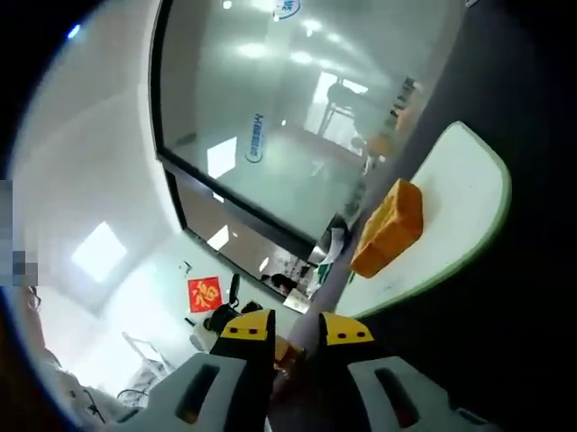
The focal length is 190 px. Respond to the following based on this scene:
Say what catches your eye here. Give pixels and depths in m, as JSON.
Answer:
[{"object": "cutting board", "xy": [460, 216], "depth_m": 0.099}, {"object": "toast", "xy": [388, 227], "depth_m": 0.165}]

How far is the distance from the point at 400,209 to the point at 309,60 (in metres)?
0.602

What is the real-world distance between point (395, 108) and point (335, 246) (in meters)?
0.481

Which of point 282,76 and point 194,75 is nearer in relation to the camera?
point 282,76

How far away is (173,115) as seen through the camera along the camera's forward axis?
2.939 ft

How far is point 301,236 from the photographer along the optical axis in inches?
39.64

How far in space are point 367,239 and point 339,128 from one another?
1.669 feet

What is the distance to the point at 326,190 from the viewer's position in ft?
2.541

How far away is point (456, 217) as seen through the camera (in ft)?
0.339

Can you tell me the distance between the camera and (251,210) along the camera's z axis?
1.037 m

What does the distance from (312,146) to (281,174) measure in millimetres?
207

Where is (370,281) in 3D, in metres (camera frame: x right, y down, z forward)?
(0.089, 0.075, 0.219)

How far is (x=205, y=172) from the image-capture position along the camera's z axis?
1.077 metres

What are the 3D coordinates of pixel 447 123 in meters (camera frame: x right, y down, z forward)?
(0.215, -0.141, 0.186)

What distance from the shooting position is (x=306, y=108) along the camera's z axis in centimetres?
58.6

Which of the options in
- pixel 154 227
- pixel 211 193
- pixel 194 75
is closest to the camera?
pixel 194 75

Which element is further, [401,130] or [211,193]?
[211,193]

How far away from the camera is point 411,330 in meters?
0.095
